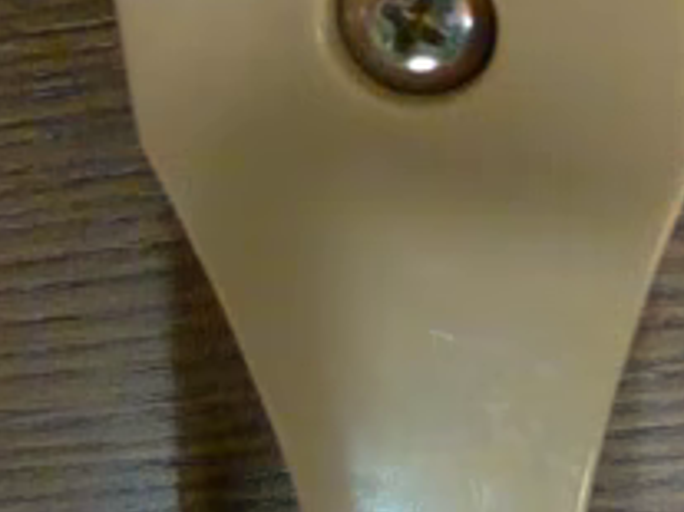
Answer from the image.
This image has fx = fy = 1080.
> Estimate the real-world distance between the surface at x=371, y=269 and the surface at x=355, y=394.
Just about 10 millimeters.
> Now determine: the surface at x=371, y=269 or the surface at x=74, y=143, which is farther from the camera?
The surface at x=74, y=143 lies farther out.
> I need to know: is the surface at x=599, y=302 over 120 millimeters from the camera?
no
